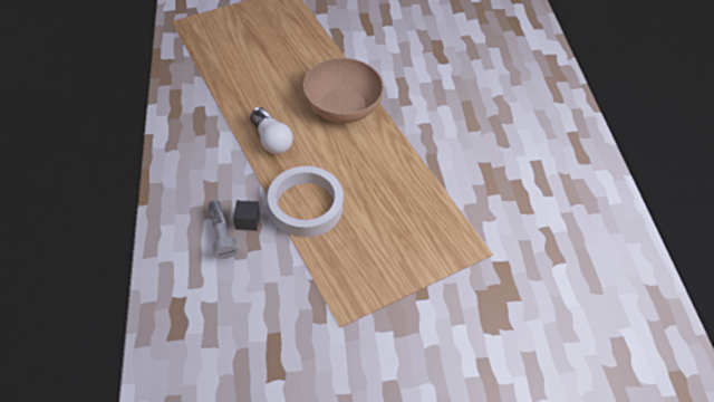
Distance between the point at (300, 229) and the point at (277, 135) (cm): 14
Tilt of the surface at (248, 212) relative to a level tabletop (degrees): 2
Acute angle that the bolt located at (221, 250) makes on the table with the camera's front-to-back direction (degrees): 22
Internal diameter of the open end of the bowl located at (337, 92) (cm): 11
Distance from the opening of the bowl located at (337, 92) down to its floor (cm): 4
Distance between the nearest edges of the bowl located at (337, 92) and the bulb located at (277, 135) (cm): 5
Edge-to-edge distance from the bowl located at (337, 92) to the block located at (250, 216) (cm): 16
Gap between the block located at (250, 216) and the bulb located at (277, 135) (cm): 9
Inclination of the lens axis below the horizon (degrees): 54
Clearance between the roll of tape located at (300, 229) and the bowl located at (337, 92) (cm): 9
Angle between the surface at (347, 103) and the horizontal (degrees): 0
